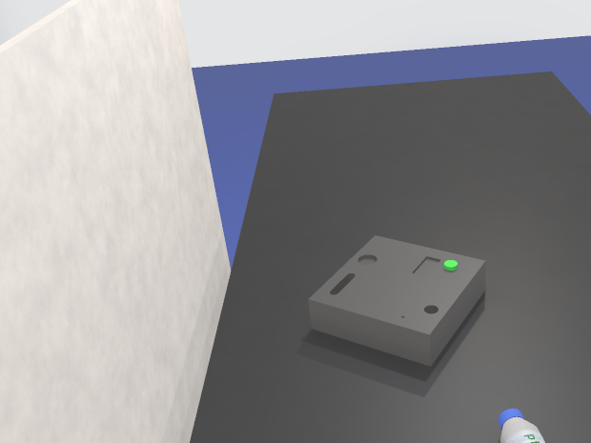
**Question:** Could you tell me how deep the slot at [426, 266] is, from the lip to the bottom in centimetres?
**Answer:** 0.4

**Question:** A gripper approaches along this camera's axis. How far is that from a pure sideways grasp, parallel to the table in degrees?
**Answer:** 28

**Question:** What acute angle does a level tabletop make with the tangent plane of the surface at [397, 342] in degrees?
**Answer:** 90

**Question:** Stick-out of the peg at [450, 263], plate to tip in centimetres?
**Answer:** 0.6

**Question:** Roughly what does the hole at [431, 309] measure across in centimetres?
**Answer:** 2.0

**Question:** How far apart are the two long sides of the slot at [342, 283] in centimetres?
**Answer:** 1.3

